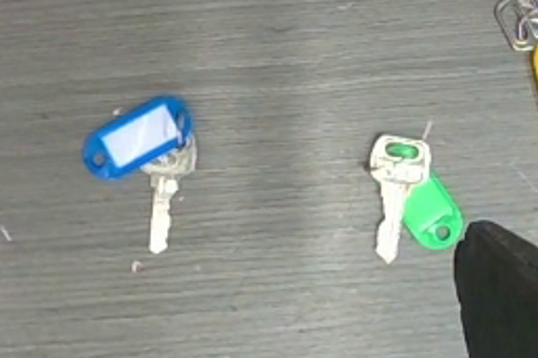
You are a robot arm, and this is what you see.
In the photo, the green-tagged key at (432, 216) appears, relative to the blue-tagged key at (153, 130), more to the right.
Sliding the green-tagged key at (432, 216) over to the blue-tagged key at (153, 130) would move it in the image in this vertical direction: up.
